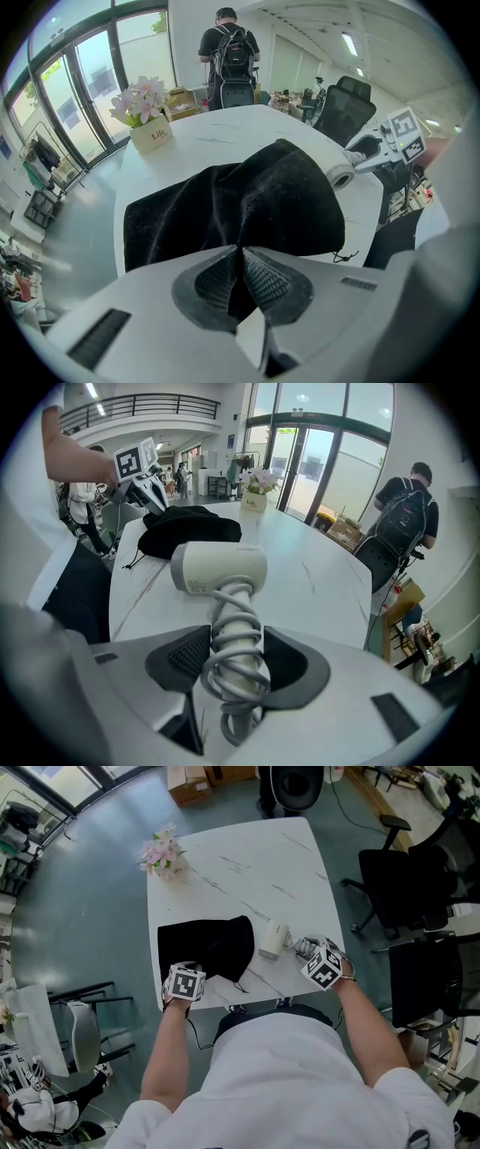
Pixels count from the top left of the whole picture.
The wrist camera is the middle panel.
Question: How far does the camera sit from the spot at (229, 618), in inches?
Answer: Around 4 inches.

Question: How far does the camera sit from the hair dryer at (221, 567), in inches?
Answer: Around 5 inches.

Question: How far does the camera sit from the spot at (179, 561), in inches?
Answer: Around 5 inches.

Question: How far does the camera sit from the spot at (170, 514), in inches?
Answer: Around 10 inches.

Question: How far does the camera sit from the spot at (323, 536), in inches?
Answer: Around 16 inches.

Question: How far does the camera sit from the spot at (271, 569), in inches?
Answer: Around 9 inches.

